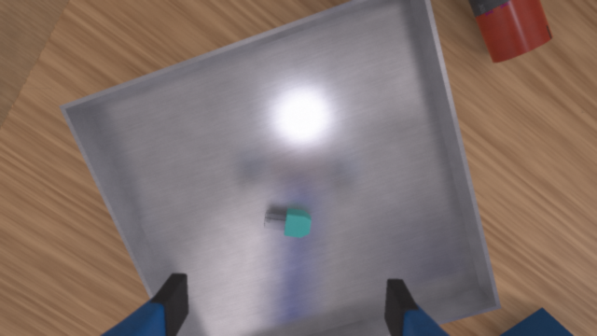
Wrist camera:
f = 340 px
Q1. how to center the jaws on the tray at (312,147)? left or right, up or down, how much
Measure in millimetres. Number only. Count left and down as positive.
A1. -13, -57

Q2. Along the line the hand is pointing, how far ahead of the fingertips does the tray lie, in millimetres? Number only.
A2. 98

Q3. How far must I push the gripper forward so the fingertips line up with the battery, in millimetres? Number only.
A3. 68

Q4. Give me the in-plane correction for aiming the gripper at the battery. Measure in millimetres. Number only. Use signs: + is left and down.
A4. -128, -131

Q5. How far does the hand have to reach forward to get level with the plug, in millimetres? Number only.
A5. 85

